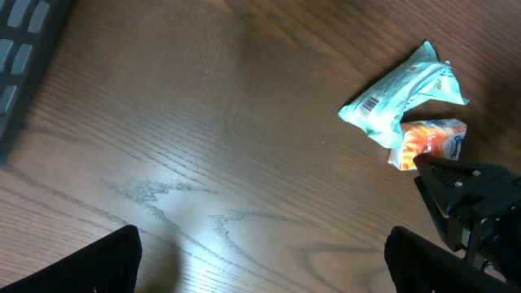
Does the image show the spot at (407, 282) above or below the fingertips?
In the image, the spot at (407, 282) is below the fingertips.
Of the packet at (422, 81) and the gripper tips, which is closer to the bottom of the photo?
The gripper tips are nearer the bottom of the photo than the packet at (422, 81).
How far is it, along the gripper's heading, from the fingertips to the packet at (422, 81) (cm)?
About 19.4 centimetres, forward only.
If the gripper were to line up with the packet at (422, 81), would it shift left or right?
My answer: right.
